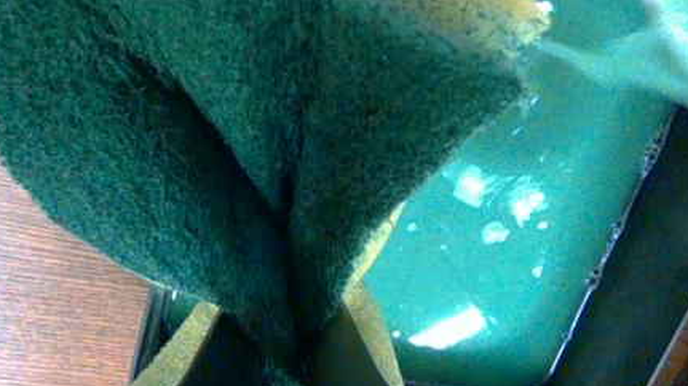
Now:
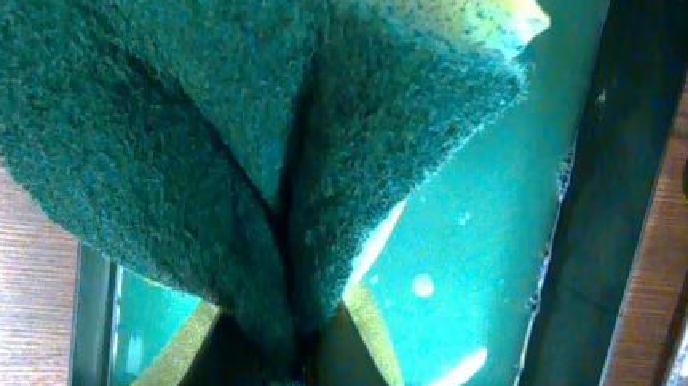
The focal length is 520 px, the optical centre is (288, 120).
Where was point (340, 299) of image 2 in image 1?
on the gripper
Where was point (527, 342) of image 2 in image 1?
[580, 312]
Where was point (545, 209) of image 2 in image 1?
[625, 181]
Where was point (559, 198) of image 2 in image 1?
[642, 173]
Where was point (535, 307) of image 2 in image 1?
[594, 281]
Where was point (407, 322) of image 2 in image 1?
[467, 282]
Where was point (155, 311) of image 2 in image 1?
hidden
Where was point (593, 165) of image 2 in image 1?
[687, 147]
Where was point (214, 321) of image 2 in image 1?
on the gripper
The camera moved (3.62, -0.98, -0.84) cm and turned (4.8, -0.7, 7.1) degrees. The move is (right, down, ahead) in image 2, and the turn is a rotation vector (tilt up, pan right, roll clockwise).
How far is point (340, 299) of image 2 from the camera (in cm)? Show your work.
Same point in image 1: it moves with the camera, so can't triangulate
Depth by eye ≈ 7.7 cm
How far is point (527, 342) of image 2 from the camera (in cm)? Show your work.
Same point in image 1: (580, 312)
Lens distortion: small
Corrected for the turn = (580, 312) rotated by (-4.8, 0.7, -7.1) degrees = (623, 325)
Parallax in x = 623 − 527 = 96 px
Pixels from centre = 623 − 288 = 335 px
Depth = (focal length × move right − pixels from centre × move ahead) / parallax = (520 × 3.62 − 335 × (-0.84)) / 96 = (1882.4 − (-281.4)) / 96 = 2163.8 / 96 = 22.5 cm
